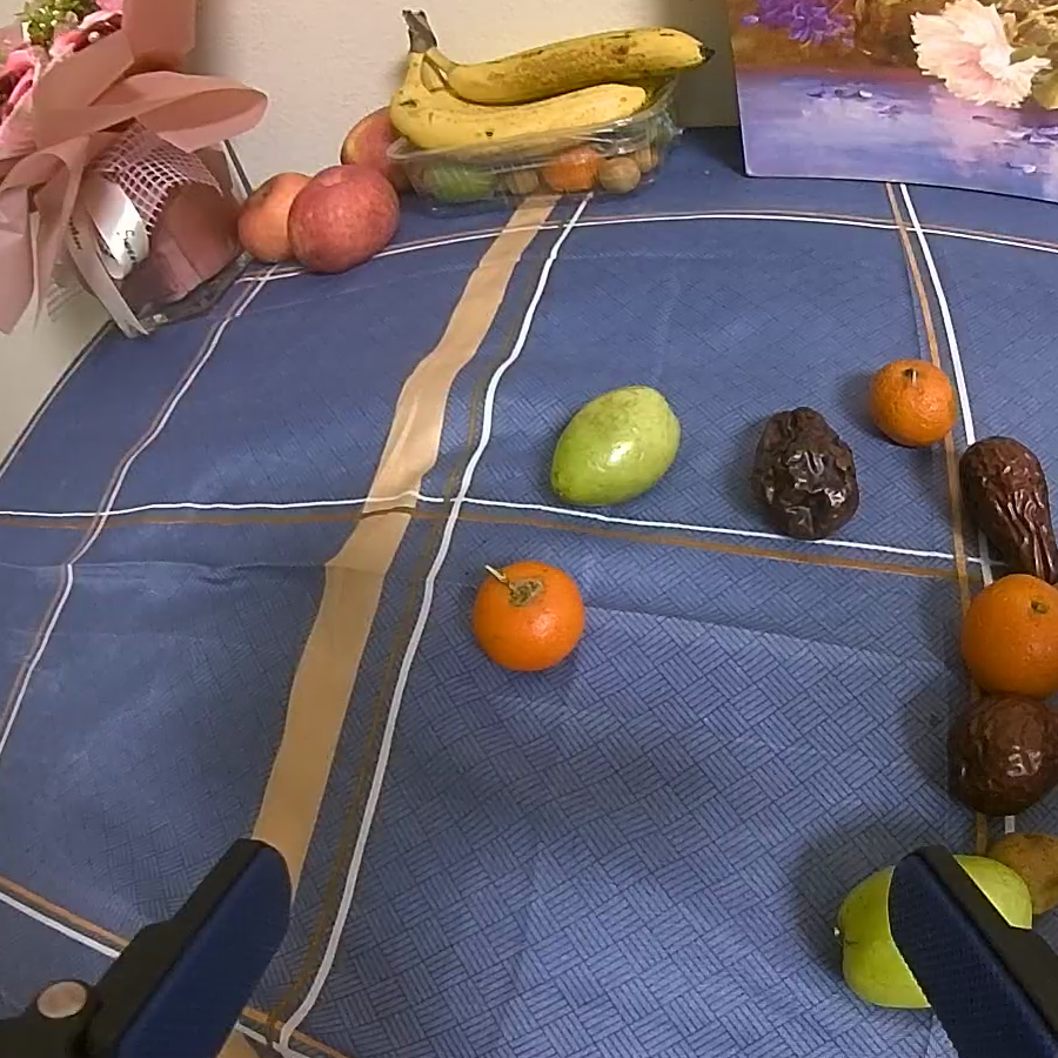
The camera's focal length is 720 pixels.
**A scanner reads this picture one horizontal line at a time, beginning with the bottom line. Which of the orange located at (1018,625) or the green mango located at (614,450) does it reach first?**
the orange

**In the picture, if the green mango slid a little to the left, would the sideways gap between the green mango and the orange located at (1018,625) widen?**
yes

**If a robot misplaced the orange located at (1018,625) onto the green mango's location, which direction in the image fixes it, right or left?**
right

